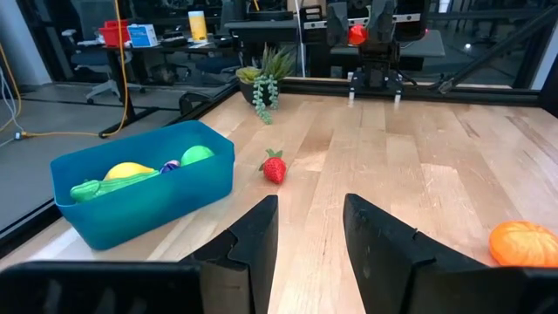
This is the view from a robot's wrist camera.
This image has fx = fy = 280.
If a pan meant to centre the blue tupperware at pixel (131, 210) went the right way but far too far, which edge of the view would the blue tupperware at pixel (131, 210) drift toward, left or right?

Right

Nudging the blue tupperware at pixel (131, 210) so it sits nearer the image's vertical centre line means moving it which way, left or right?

Right

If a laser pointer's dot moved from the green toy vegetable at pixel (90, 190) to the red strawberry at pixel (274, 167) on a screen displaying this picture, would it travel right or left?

Right

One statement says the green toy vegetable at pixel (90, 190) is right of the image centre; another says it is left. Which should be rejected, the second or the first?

The first

